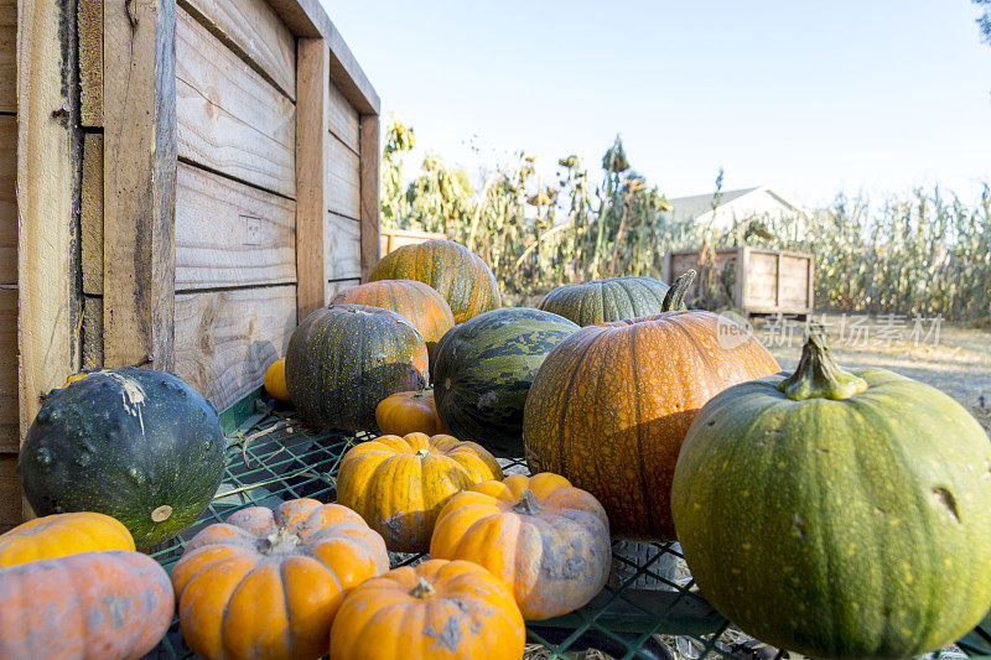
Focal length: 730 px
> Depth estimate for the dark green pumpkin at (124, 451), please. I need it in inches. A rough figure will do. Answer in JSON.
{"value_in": 27}
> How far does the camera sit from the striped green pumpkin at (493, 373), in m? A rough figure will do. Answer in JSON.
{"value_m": 1.00}
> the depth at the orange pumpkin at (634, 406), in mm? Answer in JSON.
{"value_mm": 756}
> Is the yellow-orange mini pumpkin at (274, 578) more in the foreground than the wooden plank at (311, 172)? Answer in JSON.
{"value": true}
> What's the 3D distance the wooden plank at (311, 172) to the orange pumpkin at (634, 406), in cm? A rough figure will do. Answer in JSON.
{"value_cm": 91}
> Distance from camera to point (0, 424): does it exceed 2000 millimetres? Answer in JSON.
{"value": false}
